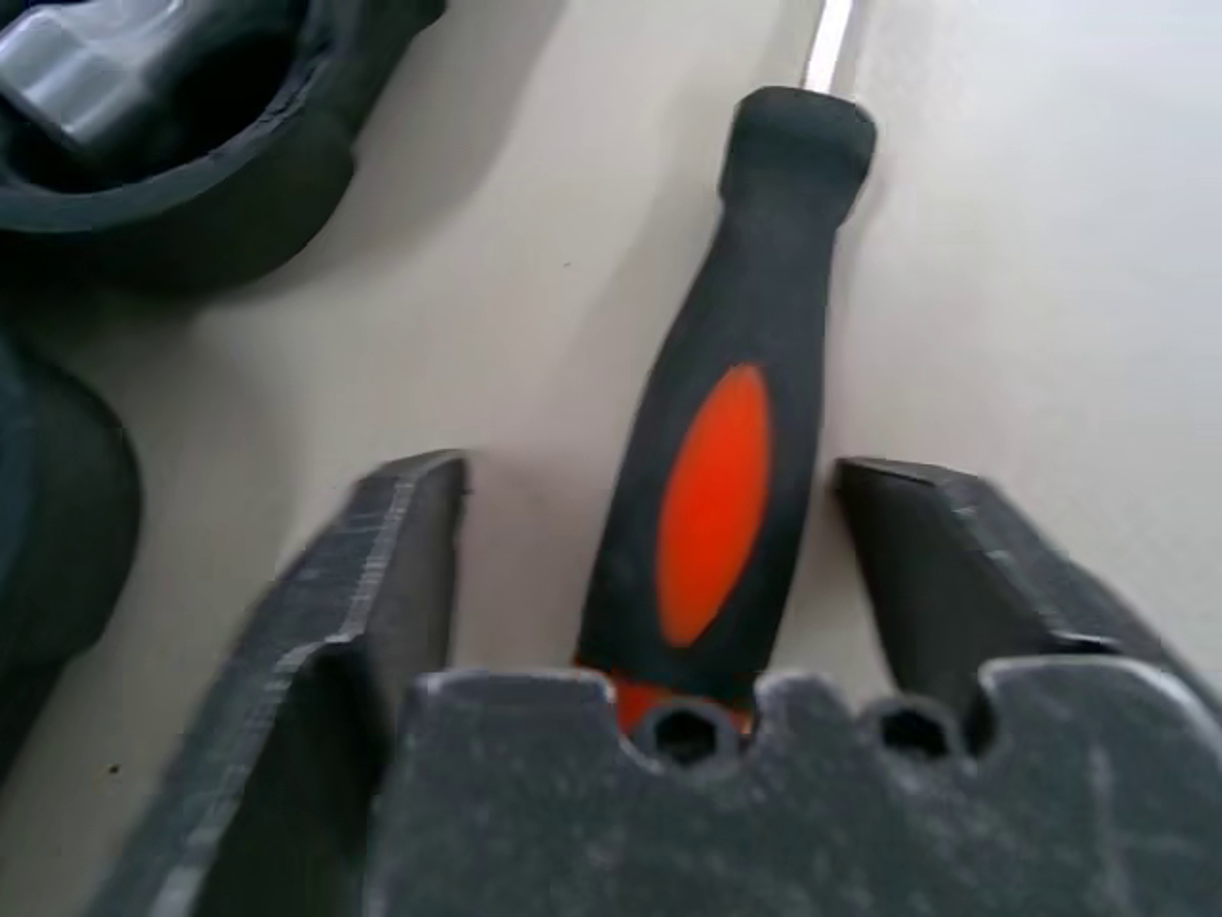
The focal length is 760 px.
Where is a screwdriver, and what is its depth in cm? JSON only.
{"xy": [701, 535], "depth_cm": 8.8}
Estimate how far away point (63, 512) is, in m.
0.084
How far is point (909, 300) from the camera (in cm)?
11.4
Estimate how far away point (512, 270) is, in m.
0.113
